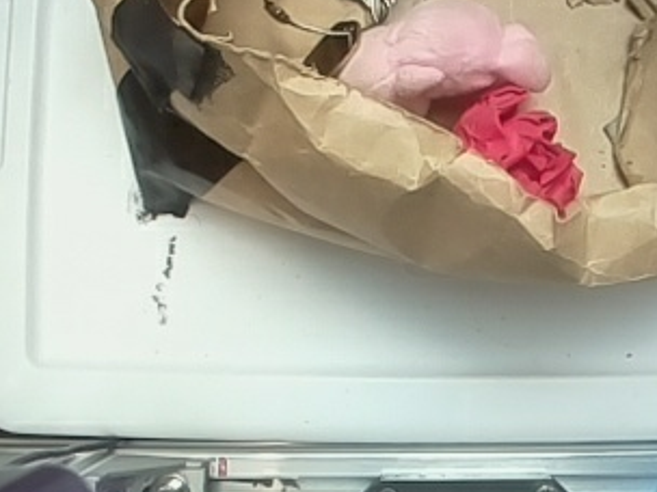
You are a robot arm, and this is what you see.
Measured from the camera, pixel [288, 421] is 29.4 centimeters away.
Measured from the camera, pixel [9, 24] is 32.6 centimeters away.
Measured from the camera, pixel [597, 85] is 29.7 centimeters away.
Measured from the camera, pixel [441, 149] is 17.9 centimeters away.
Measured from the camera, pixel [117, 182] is 31.2 centimeters away.
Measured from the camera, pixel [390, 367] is 29.3 centimeters away.
